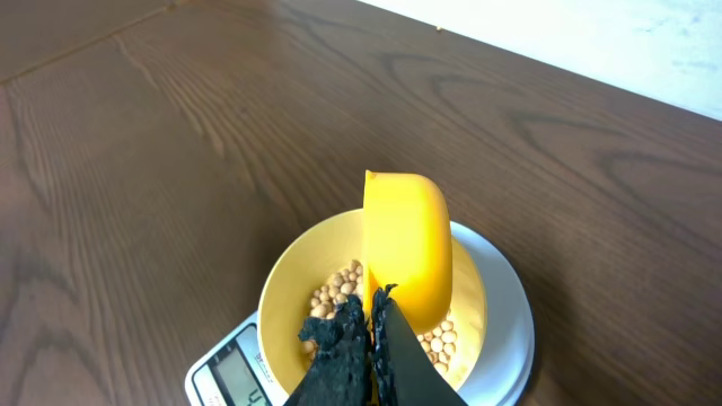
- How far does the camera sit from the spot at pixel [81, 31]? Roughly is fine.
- 74 centimetres
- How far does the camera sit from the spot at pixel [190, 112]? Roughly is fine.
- 49 centimetres
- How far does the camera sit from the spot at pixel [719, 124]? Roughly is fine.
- 33 centimetres
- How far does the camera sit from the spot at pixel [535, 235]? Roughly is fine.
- 29 centimetres
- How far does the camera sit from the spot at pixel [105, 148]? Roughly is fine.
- 47 centimetres
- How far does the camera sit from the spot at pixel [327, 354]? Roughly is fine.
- 7 centimetres
